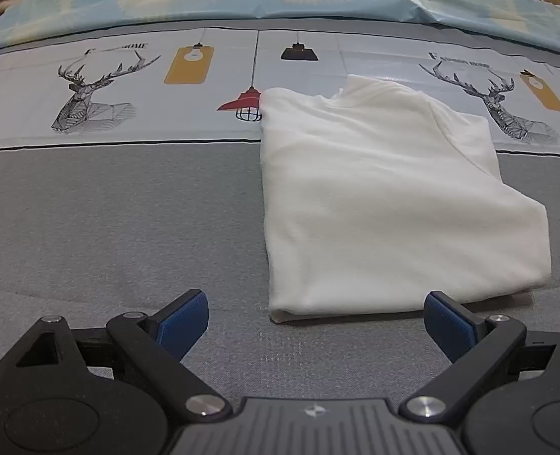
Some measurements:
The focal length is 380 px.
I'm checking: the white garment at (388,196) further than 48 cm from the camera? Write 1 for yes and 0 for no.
0
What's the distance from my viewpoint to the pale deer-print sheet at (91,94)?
Measured from the camera, the pale deer-print sheet at (91,94) is 47.2 cm away.
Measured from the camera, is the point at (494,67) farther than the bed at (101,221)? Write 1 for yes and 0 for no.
1
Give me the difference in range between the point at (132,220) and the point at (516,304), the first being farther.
Relative to the camera, the point at (132,220) is deeper than the point at (516,304) by 5.5 cm.
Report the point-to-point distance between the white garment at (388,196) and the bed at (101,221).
As the crow flies, the white garment at (388,196) to the bed at (101,221) is 26.1 cm.
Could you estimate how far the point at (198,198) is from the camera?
The distance from the camera to the point at (198,198) is 35.3 cm.
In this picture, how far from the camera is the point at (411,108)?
Looking through the camera, the point at (411,108) is about 36.6 cm away.
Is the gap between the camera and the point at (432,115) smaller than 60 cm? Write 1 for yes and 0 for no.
1
